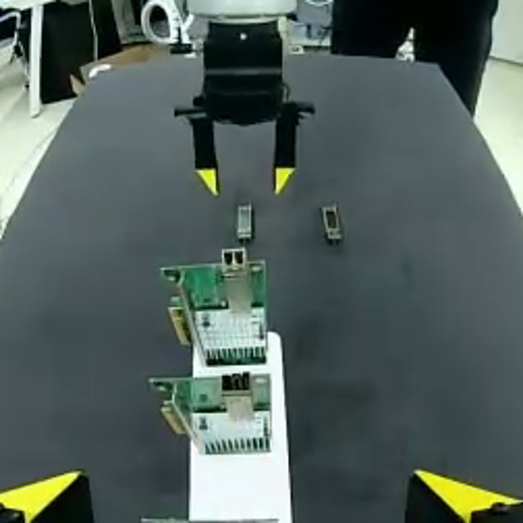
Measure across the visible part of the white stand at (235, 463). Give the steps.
True span ≈ 7.7 cm
Edges: (191, 463), (287, 463)
Apparent span = 287 − 191 = 96 px
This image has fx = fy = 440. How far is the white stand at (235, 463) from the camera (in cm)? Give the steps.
Distance from the camera = focal length × true span ÷ apparent span = 440 × 7.7 ÷ 96 = 35.3 cm
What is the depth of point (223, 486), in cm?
33.5
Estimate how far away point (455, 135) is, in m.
0.57
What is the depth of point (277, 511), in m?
0.32
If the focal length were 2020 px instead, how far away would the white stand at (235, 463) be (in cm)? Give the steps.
Distance from the camera = focal length × true span ÷ apparent span = 2020 × 7.7 ÷ 96 = 162.0 cm
